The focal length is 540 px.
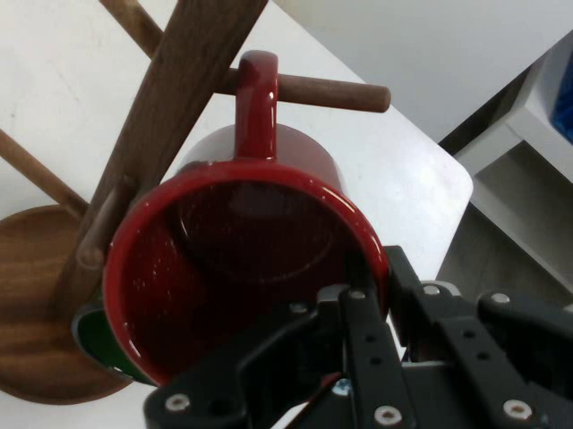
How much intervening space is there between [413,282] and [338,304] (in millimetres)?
26

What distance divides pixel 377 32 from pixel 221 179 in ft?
2.971

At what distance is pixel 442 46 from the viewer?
0.972 metres

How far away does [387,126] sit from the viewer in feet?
2.223

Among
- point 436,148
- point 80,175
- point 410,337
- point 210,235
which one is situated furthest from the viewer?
point 436,148

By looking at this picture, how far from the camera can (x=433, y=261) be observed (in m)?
0.601

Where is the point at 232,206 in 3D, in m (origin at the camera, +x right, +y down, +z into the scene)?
(-0.024, -0.003, 0.239)

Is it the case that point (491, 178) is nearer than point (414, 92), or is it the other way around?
point (414, 92)

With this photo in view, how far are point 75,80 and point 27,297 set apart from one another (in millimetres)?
215

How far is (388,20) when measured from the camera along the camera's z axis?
3.153 feet

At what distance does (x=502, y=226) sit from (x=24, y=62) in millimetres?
1060

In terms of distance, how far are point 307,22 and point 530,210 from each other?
716mm

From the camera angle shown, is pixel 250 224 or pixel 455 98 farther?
pixel 455 98

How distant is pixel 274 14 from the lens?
0.676 meters

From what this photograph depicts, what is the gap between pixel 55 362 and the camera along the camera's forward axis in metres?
0.373

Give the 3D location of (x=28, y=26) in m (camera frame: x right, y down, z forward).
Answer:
(-0.237, -0.172, 0.500)

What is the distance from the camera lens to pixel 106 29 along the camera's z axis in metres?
0.543

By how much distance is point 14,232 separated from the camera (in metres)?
0.396

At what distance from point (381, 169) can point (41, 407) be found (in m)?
0.426

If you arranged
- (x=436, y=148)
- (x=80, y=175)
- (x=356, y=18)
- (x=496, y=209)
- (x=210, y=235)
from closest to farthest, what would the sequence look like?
(x=210, y=235)
(x=80, y=175)
(x=436, y=148)
(x=356, y=18)
(x=496, y=209)

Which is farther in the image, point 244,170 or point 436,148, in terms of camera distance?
point 436,148

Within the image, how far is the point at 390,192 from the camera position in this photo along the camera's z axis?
0.623 meters

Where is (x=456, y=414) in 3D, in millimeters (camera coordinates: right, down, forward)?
(32, 38, 102)
